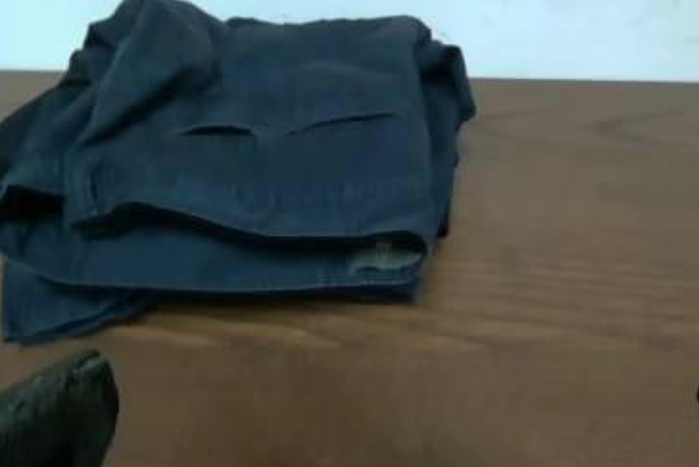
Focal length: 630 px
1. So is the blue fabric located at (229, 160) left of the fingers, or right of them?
left
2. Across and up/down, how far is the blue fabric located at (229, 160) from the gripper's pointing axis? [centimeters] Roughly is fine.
10cm left, then 7cm down
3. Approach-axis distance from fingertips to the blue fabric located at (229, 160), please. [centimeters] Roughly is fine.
22cm
